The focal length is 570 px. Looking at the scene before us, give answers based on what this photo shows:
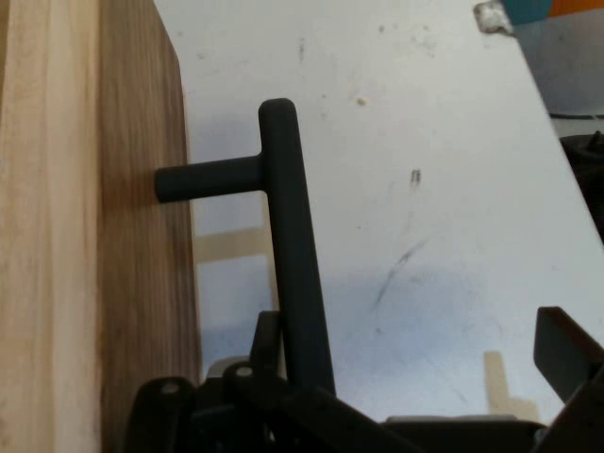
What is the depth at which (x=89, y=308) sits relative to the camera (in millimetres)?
131

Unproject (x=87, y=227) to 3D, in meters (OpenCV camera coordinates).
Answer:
(-0.052, 0.000, 0.138)

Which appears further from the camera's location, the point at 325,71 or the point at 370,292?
the point at 325,71

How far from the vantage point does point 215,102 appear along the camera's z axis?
305 millimetres

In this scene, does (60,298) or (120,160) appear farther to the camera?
(120,160)

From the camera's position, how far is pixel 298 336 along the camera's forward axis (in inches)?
6.75

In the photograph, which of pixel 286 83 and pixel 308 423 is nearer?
pixel 308 423

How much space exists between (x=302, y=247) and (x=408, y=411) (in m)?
0.10

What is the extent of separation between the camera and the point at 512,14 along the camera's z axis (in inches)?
36.61

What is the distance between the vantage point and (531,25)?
958 millimetres

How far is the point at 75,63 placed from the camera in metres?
0.15

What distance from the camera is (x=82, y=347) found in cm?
12.8

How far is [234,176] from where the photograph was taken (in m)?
0.20

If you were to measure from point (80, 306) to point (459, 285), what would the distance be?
0.17 metres

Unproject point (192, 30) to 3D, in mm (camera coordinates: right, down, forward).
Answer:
(-62, -111, 325)

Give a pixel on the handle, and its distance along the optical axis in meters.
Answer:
(288,237), 0.184 meters

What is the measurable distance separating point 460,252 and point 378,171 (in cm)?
5.5

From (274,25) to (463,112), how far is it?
0.12 meters
